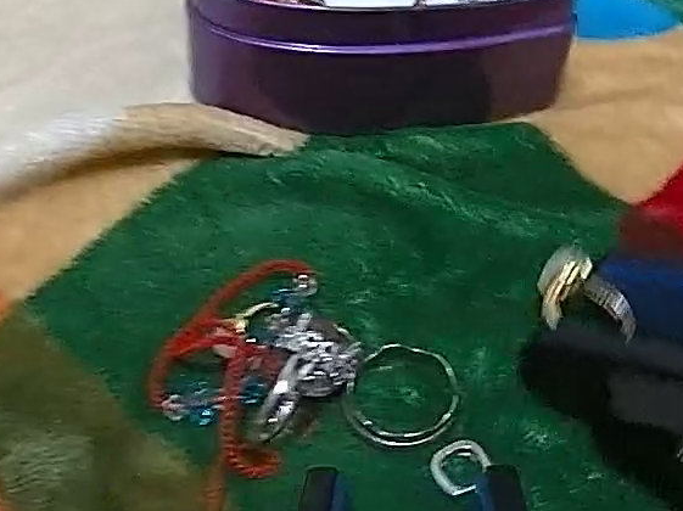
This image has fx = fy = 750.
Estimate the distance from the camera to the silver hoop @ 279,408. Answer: It's 13.6 cm away.
